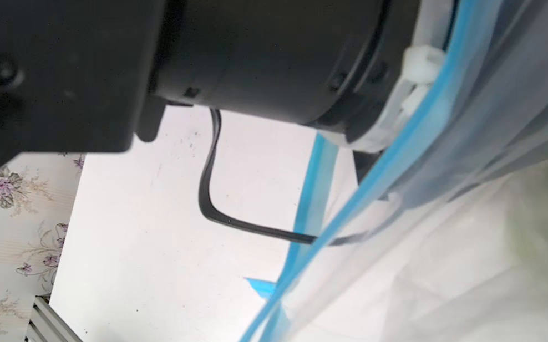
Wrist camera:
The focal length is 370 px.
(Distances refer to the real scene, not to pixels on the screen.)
1. What's the spatial distance between the spot at column 214, row 316 and the spot at column 285, row 54? Roughly is fine. Tell me briefly.
Approximately 320 mm.
2. What's the spatial distance between the spot at column 311, row 60 and the spot at column 30, row 267? Roughly is fine. Tell me briefly.
Approximately 715 mm.
3. What's the spatial distance between the spot at column 56, row 290 and the spot at column 75, row 185? Roughly is fine. Tell me briefly.
Approximately 190 mm.
